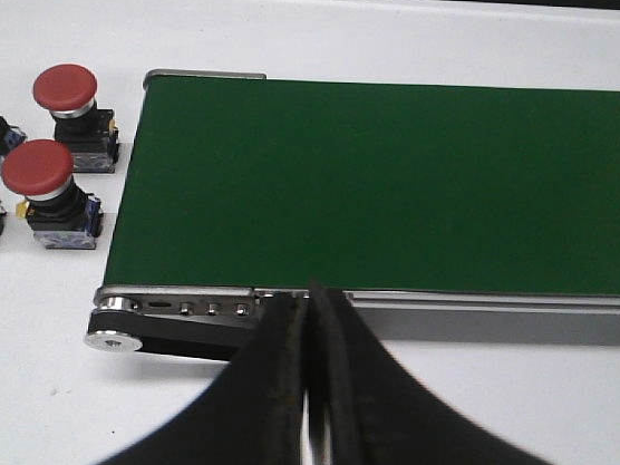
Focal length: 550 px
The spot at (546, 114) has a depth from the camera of 14.0 inches.
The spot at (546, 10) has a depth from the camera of 20.4 inches.
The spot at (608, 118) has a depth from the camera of 14.0 inches.
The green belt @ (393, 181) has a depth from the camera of 12.7 inches.
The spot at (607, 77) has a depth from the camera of 18.7 inches.
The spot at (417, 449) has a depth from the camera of 2.5 inches.
